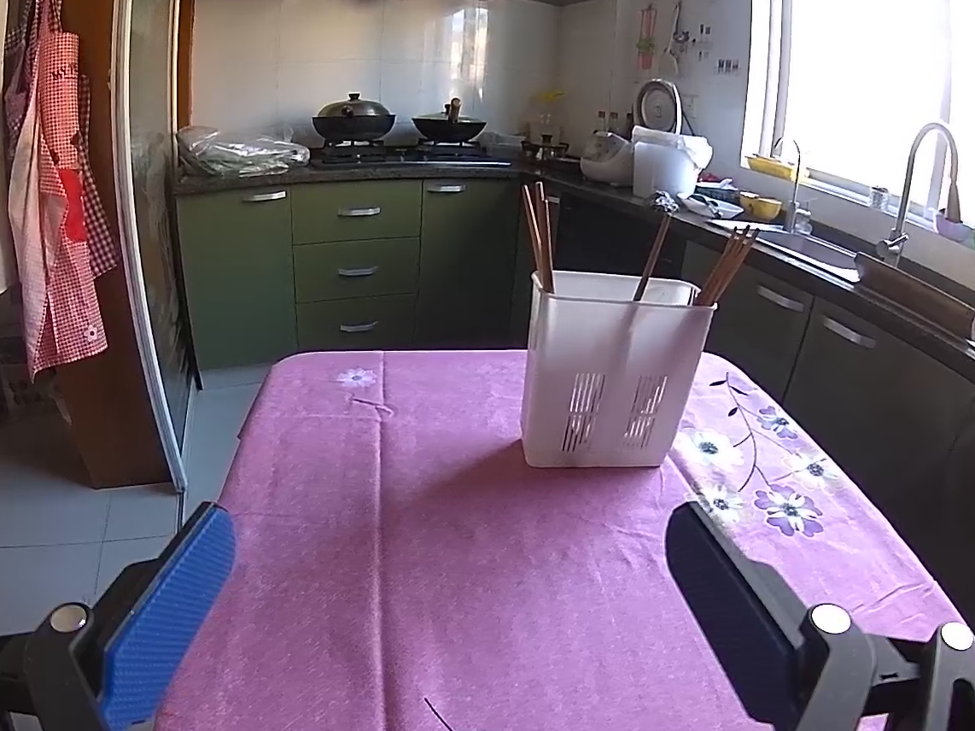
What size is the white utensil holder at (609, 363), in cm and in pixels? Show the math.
Actual span: about 16.4 cm
Edge pixels: (609, 466), (624, 276)
Span in pixels = sqrt((624 - 609)^2 + (466 - 276)^2) = 191 px
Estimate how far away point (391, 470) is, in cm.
43.3
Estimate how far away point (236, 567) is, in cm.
32.3
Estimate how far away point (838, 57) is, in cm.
114.2
